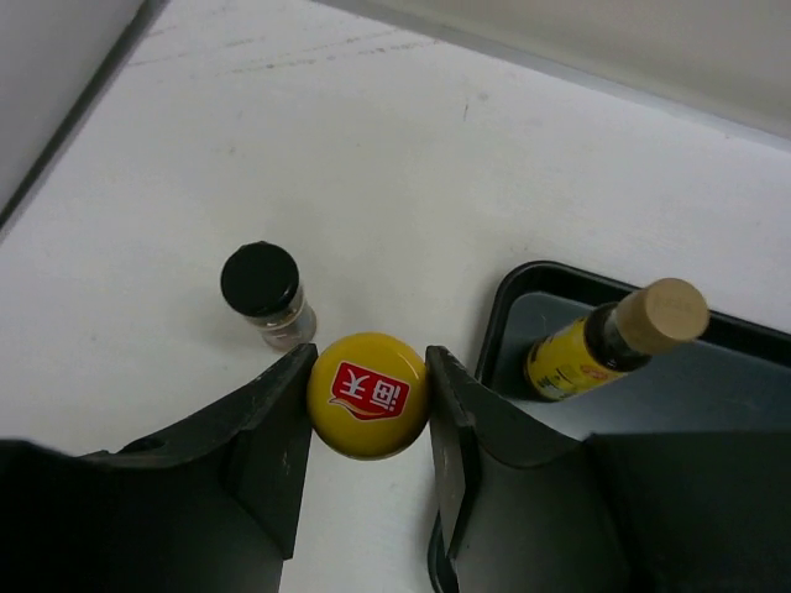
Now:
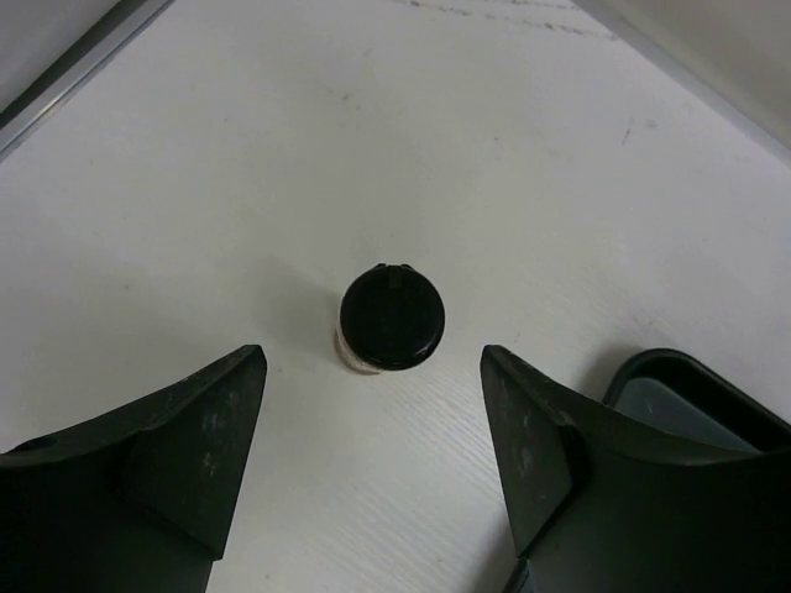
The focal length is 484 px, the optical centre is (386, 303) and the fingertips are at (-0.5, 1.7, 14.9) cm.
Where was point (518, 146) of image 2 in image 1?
[377, 144]
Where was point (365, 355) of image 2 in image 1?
[251, 312]
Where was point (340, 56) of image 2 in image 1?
[220, 122]
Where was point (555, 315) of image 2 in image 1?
[441, 266]
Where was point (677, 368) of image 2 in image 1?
[553, 276]
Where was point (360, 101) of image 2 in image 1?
[243, 150]
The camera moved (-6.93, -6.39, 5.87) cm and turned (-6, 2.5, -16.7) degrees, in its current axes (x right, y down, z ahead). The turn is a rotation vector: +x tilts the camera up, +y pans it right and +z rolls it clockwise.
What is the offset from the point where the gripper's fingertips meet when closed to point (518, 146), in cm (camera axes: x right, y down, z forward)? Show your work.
Match in image 1: (377, 144)
Lens distortion: small
With the camera's turn undone = (377, 144) rotated by (6, -2.5, 16.7) degrees = (411, 88)
Shift in x = 411 - 518 = -107 px
Pixels from centre = 411 - 386 = 25 px
Depth = (focal length * move right - pixels from centre * move ahead) / shift = (484 * (-6.93) - 25 * 5.87) / (-107) = (-3354.12 - 146.75) / (-107) = -3500.87 / (-107) = 32.7 cm
Right of the camera = (x - centre x) * depth / focal length = (518 - 386) * 32.7 / 484 = 8.9 cm
Down from the camera = (y - centre y) * depth / focal length = (146 - 303) * 32.7 / 484 = -10.6 cm
Offset = (right, down, depth) - fingertips = (8.9, -10.6, 32.7) - (-0.5, 1.7, 14.9) = (9.4, -12.3, 17.8) cm
Would the fingertips close on that exact spot? no
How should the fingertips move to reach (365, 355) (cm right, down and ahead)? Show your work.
Match in image 1: (251, 312)
Lens distortion: small
With the camera's turn undone = (251, 312) rotated by (6, -2.5, 16.7) degrees = (238, 218)
Shift in y = 218 - 355 = -137 px
Pixels from centre = 218 - 303 = -85 px
Depth = (focal length * move down - pixels from centre * move ahead) / shift = (484 * (-6.39) - (-85) * 5.87) / (-137) = (-3092.76 - (-498.95)) / (-137) = -2593.81 / (-137) = 18.9 cm
Right of the camera = (x - centre x) * depth / focal length = (365 - 386) * 18.9 / 484 = -0.8 cm
Down from the camera = (y - centre y) * depth / focal length = (355 - 303) * 18.9 / 484 = 2.0 cm
Offset = (right, down, depth) - fingertips = (-0.8, 2.0, 18.9) - (-0.5, 1.7, 14.9) = (-0.3, 0.3, 4.0) cm
Would the fingertips close on that exact spot? no
